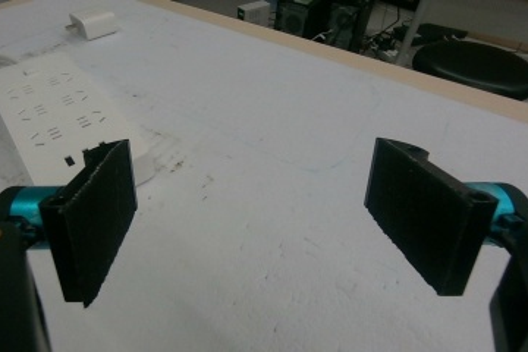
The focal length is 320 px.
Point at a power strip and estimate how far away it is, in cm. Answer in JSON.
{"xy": [62, 118], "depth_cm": 28.0}
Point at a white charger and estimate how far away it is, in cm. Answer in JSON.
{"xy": [93, 21], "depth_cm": 44.2}
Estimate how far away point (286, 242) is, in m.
0.229
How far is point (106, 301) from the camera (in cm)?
20.0
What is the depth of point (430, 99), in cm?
35.7
